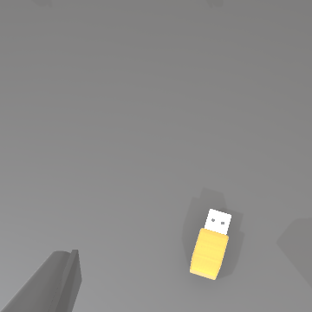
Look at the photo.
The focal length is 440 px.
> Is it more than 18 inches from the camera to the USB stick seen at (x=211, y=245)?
No.
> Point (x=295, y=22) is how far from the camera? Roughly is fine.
About 12 inches.
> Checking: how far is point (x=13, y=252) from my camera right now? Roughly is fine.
About 9 inches.
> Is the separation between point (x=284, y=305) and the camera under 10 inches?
Yes.
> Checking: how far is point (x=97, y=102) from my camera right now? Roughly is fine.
About 11 inches.
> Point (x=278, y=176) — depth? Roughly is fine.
About 10 inches.
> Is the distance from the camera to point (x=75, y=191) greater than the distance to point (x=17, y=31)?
No.
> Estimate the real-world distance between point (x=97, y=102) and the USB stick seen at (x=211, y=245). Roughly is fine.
About 5 inches.
